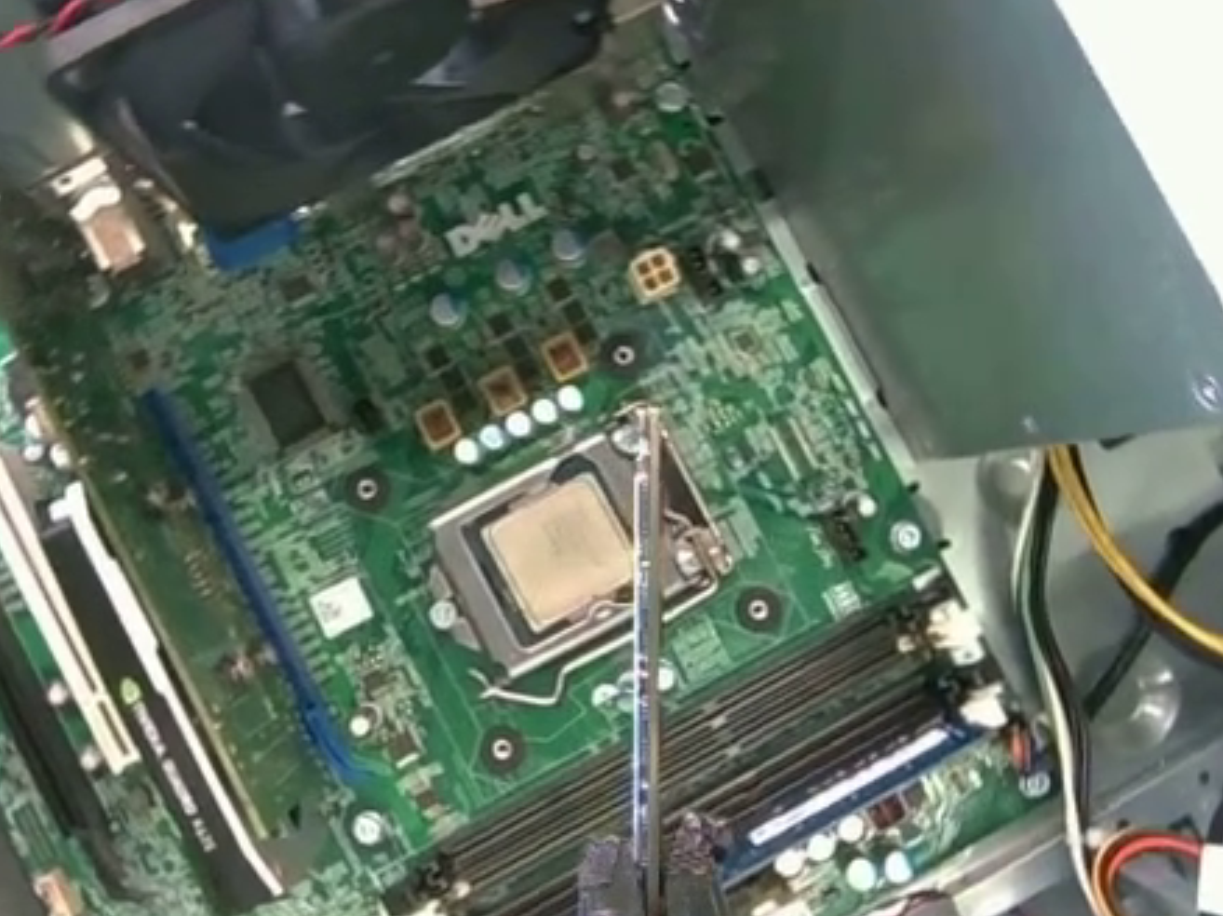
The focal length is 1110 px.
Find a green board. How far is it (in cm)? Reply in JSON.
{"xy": [487, 258], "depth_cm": 29.1}
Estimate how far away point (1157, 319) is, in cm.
16.9
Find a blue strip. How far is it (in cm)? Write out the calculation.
Pixel: (157, 403)
Edges: (152, 389), (352, 782)
Size in pixels = √((352 − 152)² + (782 − 389)²) = 441 px
Actual size ≈ 11.1 cm
Depth = focal length × actual size ÷ size in pixels = 1110 × 11.1 ÷ 441 = 27.9 cm
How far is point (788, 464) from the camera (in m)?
0.29
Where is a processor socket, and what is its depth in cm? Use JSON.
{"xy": [537, 551], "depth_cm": 28.1}
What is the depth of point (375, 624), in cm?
28.4
